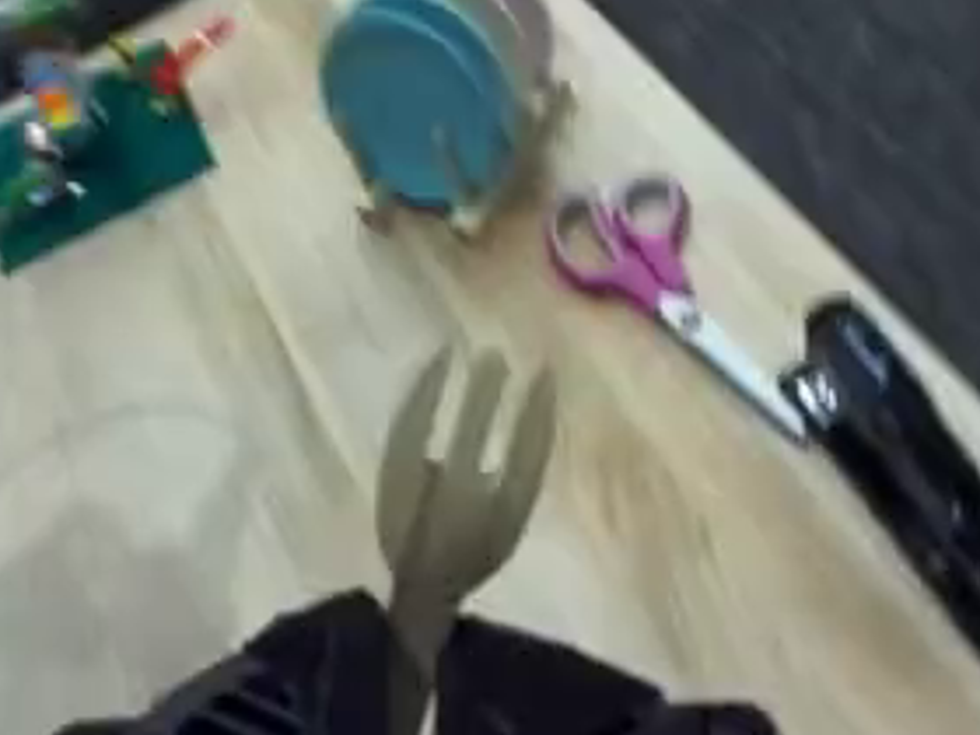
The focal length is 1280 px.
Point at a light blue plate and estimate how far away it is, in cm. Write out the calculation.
Location: (407, 71)
Endpoints: (343, 21), (496, 174)
Apparent span = sqrt((496 - 343)^2 + (174 - 21)^2) = 216 px
True span ≈ 11.2 cm
Distance = focal length * true span / apparent span = 1280 * 11.2 / 216 = 66.4 cm
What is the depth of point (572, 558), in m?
0.594
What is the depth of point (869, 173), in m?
1.708
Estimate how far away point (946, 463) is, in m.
0.504
